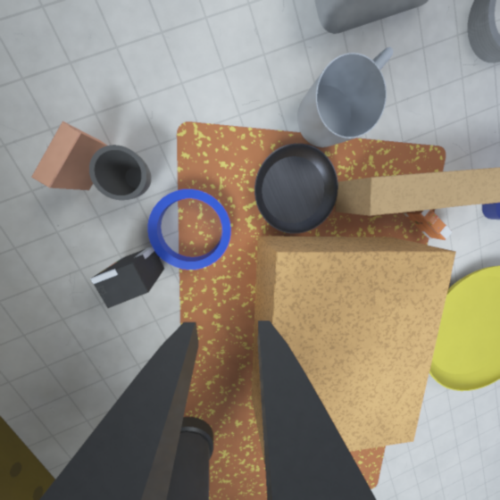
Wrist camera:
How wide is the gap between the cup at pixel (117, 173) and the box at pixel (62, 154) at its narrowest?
0.4 inches
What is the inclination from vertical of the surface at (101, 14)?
90 deg
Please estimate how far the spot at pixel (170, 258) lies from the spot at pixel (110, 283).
2.9 inches
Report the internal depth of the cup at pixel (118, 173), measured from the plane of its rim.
2.1 inches
